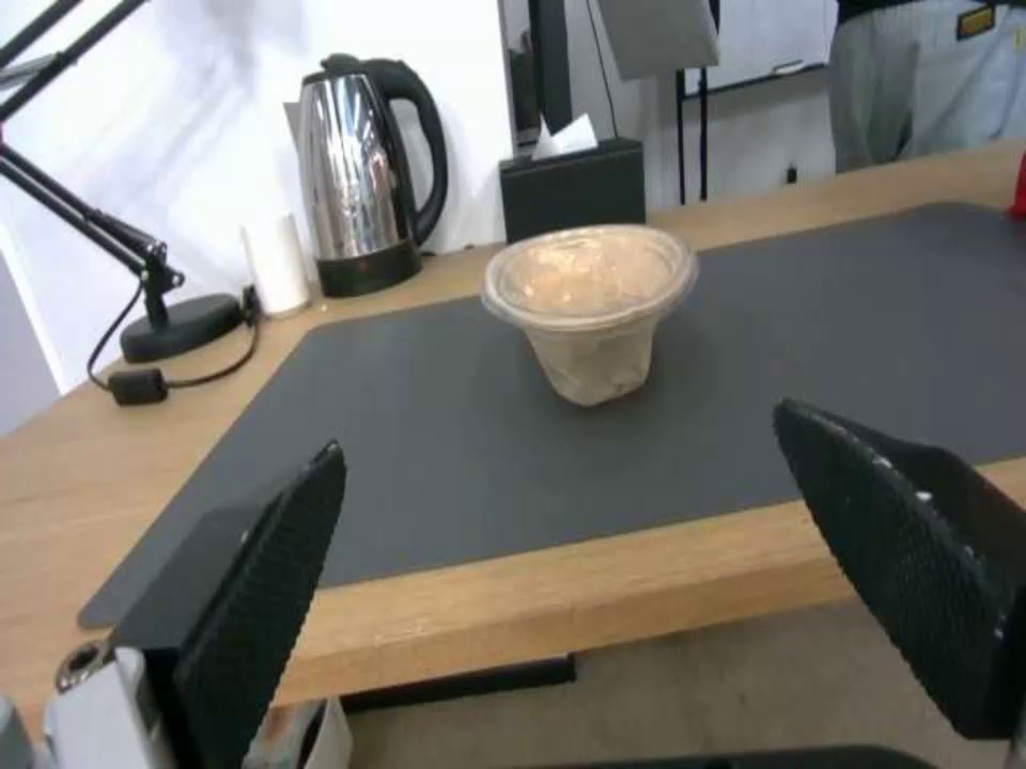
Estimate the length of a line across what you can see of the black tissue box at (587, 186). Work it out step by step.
True size ≈ 19.7 cm
Edge pixels: (503, 200), (643, 178)
Size in the image = √((643 − 503)² + (200 − 178)²) = 142 px
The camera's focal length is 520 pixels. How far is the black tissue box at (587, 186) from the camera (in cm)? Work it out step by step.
Distance from the camera = focal length × true size / size in the image = 520 × 19.7 / 142 = 72.1 cm
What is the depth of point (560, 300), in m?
0.45
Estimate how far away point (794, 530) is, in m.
0.24
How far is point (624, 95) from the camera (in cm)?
288.2
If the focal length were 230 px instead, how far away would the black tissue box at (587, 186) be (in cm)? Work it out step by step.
Distance from the camera = focal length × true size / size in the image = 230 × 19.7 / 142 = 31.9 cm
